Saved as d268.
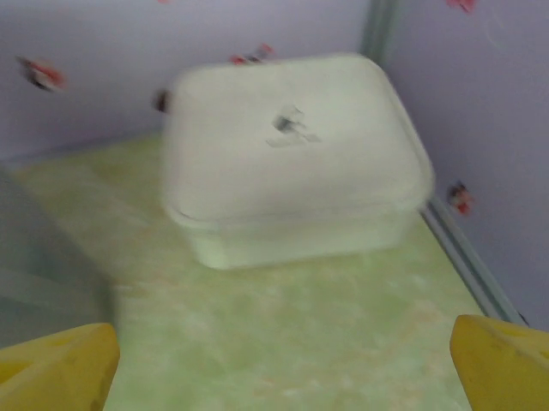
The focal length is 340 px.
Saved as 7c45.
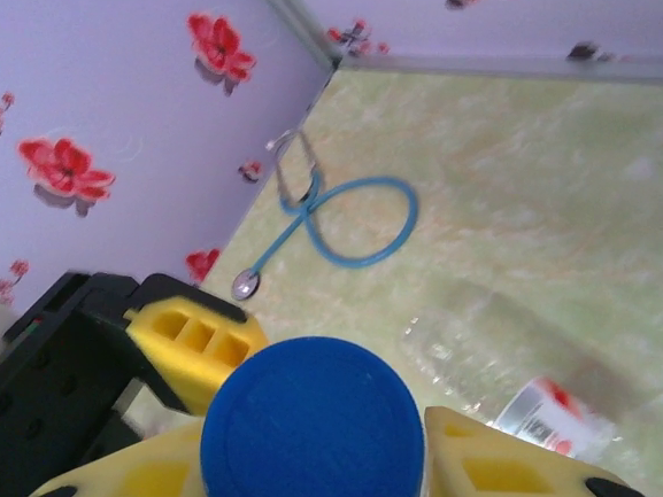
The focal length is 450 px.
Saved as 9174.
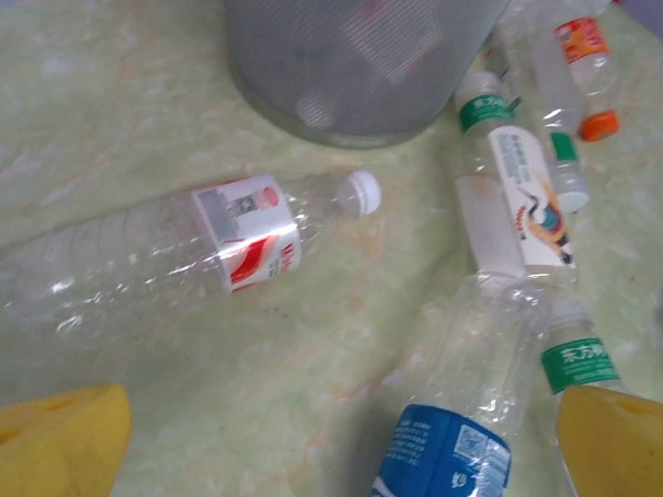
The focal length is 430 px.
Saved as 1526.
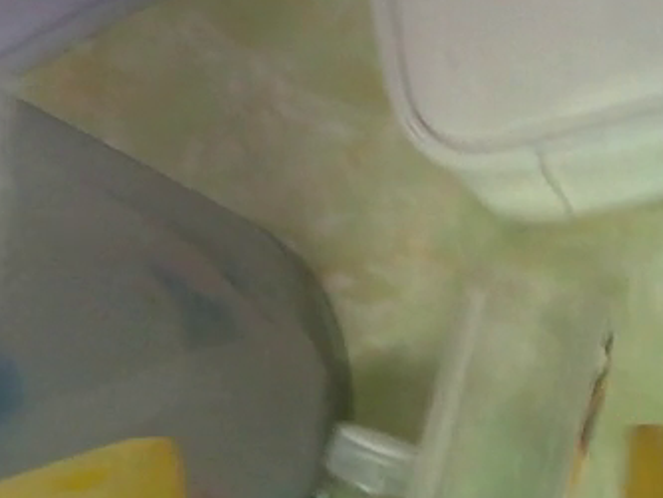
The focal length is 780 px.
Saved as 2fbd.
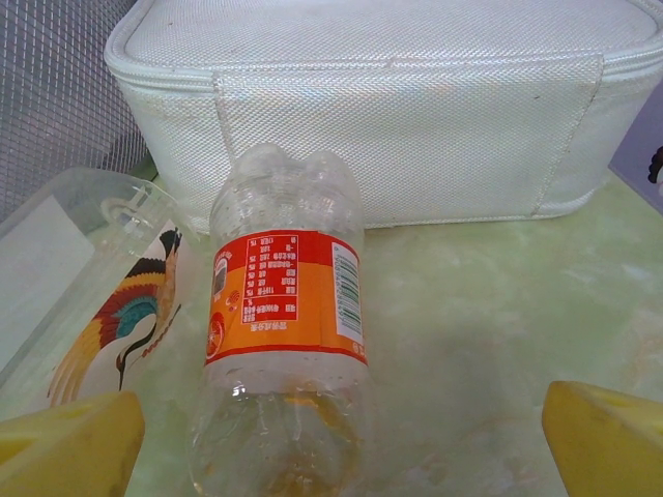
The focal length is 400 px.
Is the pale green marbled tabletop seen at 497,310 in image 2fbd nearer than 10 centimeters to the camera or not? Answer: No
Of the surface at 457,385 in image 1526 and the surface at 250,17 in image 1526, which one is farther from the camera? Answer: The surface at 250,17 in image 1526
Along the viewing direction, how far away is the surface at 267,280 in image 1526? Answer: 33 centimeters
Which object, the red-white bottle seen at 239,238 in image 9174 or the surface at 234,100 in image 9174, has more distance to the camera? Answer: The surface at 234,100 in image 9174
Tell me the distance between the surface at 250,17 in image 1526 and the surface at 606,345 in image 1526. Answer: 27 centimeters
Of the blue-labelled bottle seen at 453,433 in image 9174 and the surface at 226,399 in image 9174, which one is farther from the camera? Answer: The surface at 226,399 in image 9174
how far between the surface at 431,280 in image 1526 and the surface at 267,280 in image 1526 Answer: 9 centimeters
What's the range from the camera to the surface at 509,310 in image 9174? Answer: 28 centimeters
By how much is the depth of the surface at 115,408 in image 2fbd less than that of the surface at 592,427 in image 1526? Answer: 25 centimeters
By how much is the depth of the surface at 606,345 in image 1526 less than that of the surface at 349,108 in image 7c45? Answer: 31 centimeters
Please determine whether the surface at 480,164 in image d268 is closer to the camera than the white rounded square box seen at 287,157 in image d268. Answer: No
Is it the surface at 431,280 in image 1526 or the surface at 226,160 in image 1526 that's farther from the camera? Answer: The surface at 226,160 in image 1526
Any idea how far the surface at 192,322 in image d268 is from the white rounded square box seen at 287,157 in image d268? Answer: 19 centimeters
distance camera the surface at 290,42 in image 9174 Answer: 28 centimeters
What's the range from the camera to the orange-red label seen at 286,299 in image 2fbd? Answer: 12 centimeters
